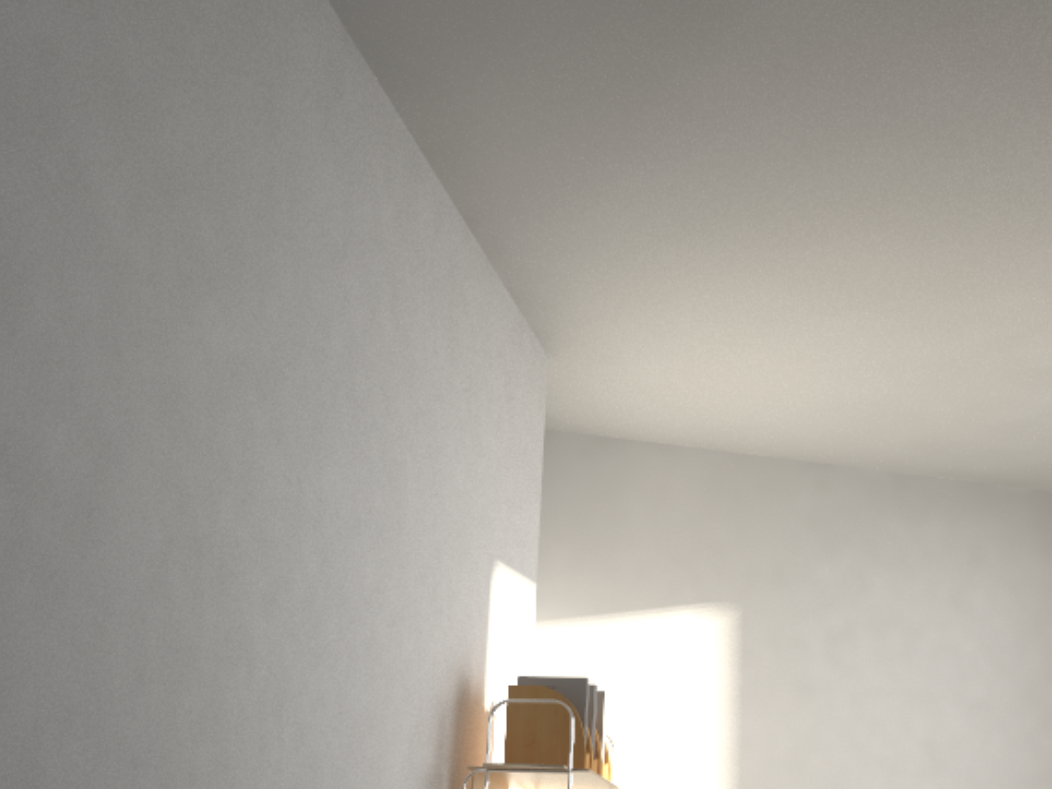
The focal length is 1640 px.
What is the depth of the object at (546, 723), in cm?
481.9
